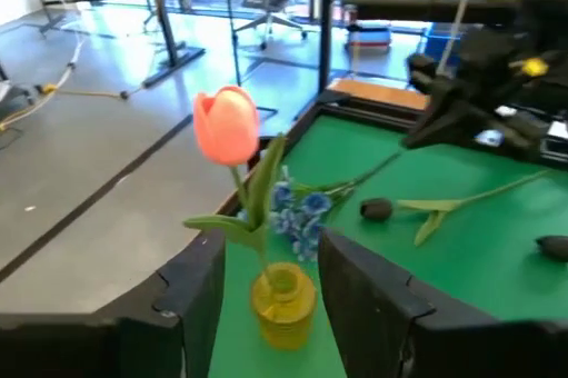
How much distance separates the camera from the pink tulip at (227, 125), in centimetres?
Somewhere near 20.0 cm.

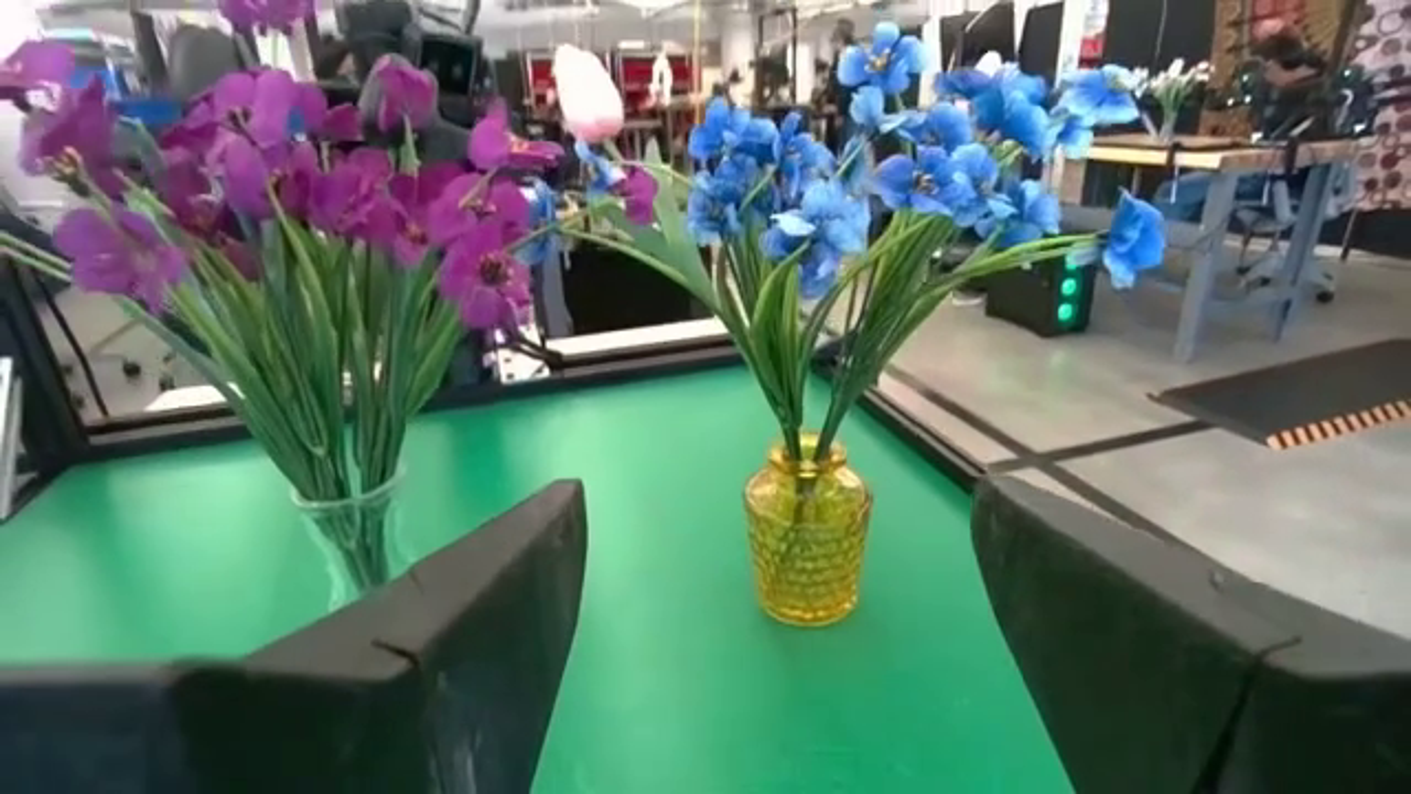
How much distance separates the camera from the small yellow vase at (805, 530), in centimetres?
Somewhere near 38.8 cm.

